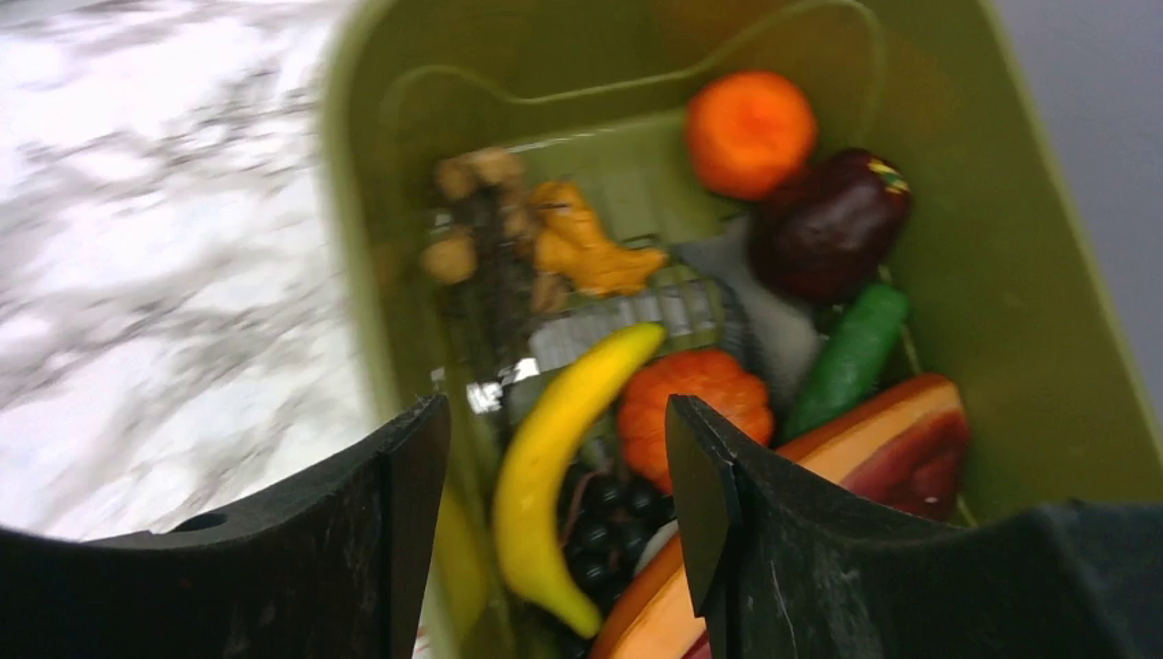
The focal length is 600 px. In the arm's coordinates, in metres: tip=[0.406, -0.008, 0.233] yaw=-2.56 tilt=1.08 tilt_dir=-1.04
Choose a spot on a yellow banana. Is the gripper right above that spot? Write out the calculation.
Yellow banana: at (579, 394)
Spot straight below the gripper: (539, 431)
Offset right in the image ≈ 0.021 m
Offset up in the image ≈ 0.019 m
Image right, in the arm's axes = (cos(yaw), sin(yaw)) = (cos(-2.56), sin(-2.56)) = (-0.836, -0.549)
Image up, in the arm's axes = (-sin(yaw), cos(yaw)) = (0.549, -0.836)
Move = offset right × image right + offset up × image up = 0.021 × (-0.836, -0.549) + 0.019 × (0.549, -0.836) = (-0.007, -0.027) m
New position = tip + move = (0.406, -0.008) + (-0.007, -0.027) = (0.399, -0.035) m
Length of the move = √((-0.007)² + (-0.027)²) = 0.028 m
Lined up (within 0.02 m)? 0.028 ≥ 0.02, so no
